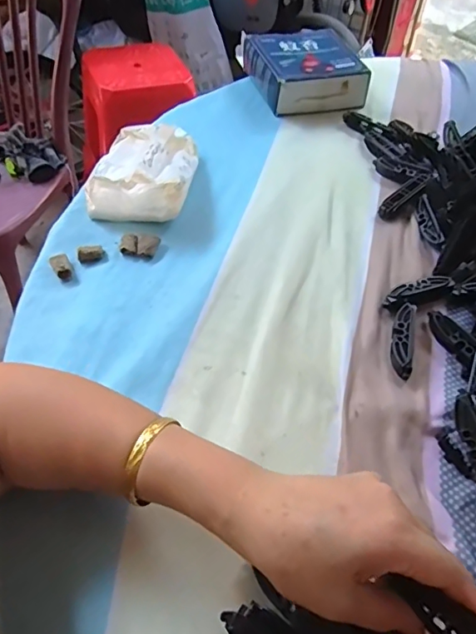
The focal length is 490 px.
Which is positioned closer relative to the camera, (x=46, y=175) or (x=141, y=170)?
(x=141, y=170)

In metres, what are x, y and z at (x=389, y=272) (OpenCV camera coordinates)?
(0.155, -0.046, 0.499)

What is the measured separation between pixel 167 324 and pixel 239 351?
6.9cm

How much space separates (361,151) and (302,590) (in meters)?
0.552

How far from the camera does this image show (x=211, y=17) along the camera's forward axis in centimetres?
207.4

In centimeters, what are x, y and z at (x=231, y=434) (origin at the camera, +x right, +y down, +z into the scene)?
(-0.5, 9.0, 37.3)

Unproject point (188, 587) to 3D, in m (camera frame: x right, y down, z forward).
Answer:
(-0.031, 0.170, 0.306)

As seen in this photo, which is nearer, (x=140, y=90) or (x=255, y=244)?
(x=255, y=244)

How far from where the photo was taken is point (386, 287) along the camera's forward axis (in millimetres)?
485

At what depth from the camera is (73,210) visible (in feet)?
1.757

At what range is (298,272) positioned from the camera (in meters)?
0.489

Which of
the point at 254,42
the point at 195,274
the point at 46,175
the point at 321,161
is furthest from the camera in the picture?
the point at 46,175

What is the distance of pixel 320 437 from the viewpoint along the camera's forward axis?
374 millimetres

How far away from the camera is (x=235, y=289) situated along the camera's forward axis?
0.467 meters

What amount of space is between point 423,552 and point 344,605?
0.045 meters

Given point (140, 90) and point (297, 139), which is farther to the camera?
point (140, 90)

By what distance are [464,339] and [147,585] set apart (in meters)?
0.326

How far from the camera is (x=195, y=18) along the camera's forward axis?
206.3cm

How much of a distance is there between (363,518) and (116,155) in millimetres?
476

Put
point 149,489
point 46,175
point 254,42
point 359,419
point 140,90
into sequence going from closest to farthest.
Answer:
point 149,489 < point 359,419 < point 254,42 < point 46,175 < point 140,90

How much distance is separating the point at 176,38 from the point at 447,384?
2.218m

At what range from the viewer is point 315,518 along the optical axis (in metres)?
0.236

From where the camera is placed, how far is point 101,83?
4.688 ft
